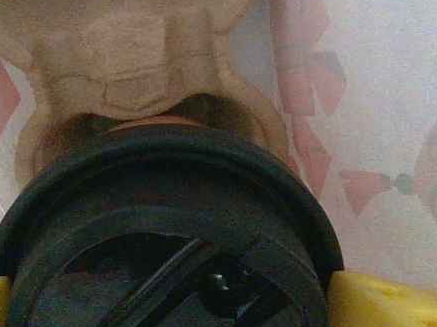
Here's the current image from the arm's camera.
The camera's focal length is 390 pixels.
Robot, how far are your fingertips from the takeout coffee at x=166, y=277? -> 1.7 cm
